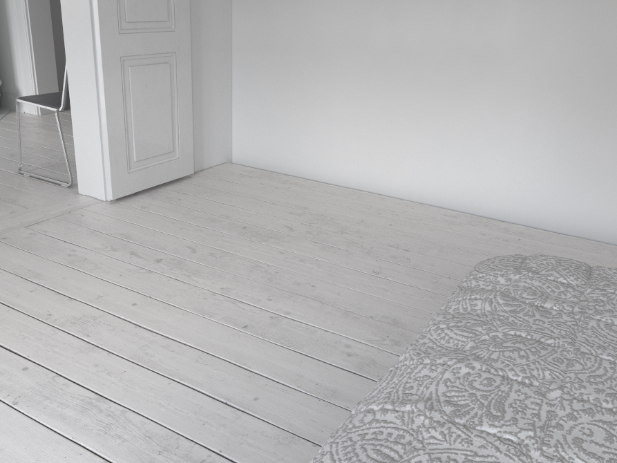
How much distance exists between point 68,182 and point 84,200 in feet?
1.31

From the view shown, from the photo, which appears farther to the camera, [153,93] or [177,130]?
[177,130]

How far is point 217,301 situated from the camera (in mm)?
2357

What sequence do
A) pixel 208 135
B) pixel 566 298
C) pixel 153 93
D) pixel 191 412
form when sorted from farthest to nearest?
pixel 208 135 > pixel 153 93 > pixel 191 412 > pixel 566 298

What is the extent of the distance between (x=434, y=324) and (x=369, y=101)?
8.70 feet

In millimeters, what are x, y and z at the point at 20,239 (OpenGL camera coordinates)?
(-1335, -37, -2839)

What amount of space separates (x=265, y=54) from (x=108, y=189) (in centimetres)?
134

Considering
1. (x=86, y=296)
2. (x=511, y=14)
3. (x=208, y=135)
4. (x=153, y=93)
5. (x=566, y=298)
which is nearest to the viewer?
(x=566, y=298)

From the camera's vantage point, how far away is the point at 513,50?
312 cm

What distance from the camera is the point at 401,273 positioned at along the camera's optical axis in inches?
105

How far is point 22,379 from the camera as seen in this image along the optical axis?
185cm

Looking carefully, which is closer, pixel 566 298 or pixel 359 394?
pixel 566 298

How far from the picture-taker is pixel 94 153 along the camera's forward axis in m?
3.30

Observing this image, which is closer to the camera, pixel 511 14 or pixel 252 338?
pixel 252 338

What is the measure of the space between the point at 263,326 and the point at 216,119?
2.17m

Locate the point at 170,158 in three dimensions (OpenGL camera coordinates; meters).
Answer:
(-0.82, 0.43, -3.65)

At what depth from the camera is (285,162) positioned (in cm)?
405

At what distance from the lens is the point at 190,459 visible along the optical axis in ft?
5.17

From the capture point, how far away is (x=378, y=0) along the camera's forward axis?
3.40 metres

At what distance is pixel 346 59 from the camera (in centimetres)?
361

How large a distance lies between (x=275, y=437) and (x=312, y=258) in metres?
1.20

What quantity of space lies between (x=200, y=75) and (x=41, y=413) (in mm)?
2559

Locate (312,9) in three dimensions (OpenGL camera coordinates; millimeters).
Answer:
(25, 1321, -3626)
